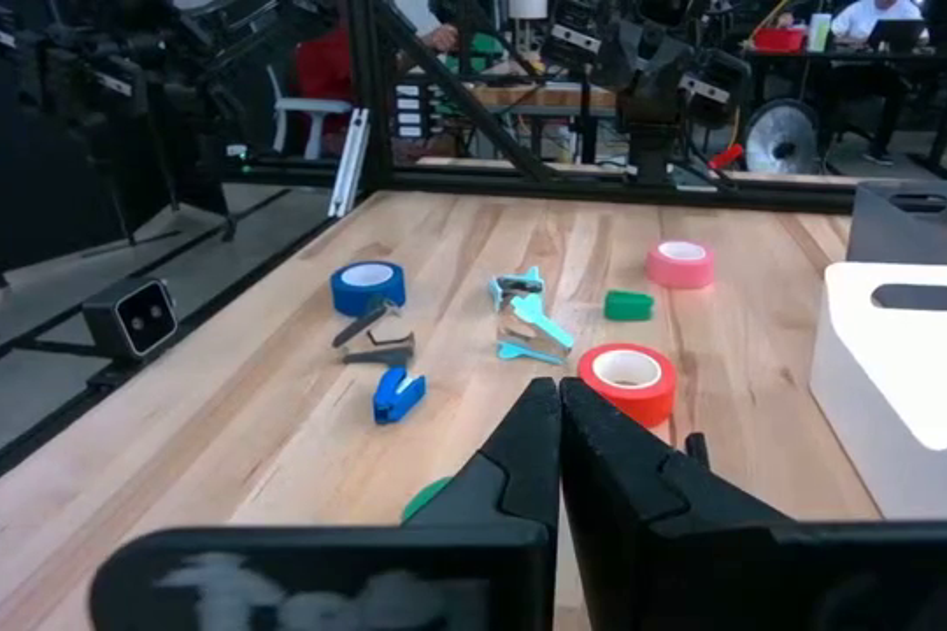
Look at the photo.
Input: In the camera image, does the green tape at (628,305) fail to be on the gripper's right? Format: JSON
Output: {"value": "no"}
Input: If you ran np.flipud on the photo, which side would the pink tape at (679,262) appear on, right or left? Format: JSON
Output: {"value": "right"}
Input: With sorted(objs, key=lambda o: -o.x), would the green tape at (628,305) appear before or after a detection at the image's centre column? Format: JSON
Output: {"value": "before"}
